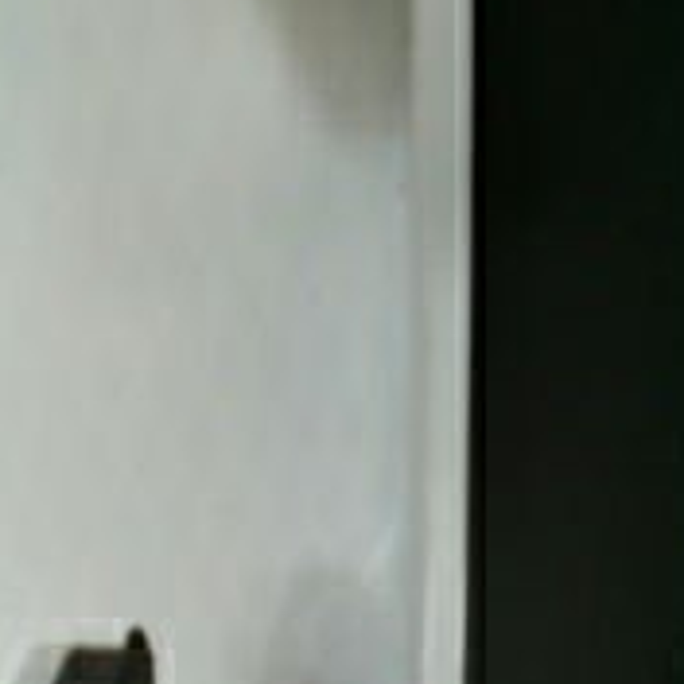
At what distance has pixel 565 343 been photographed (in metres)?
0.14

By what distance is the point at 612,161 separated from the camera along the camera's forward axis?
14.0cm

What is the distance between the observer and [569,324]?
145mm

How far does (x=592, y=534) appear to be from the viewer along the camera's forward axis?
5.92 inches

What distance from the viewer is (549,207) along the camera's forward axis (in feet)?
0.47

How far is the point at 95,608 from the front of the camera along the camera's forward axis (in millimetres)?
153

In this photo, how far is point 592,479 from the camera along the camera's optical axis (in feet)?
0.49

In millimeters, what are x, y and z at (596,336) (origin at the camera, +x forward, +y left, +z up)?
(145, -61, 1)

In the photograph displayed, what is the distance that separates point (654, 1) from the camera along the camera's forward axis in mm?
135

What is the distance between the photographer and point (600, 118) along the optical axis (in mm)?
139
